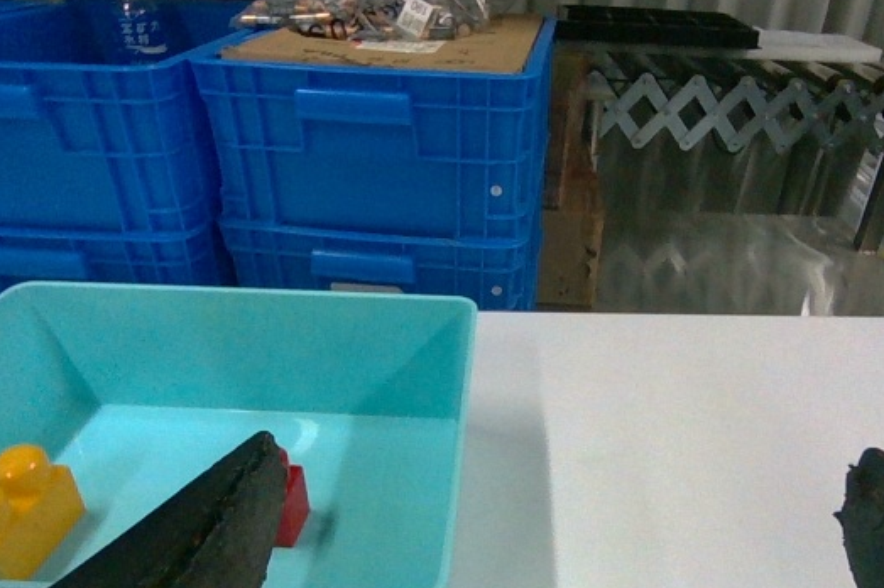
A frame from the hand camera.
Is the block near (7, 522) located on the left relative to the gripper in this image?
yes
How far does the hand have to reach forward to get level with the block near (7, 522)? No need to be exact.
0.17 metres
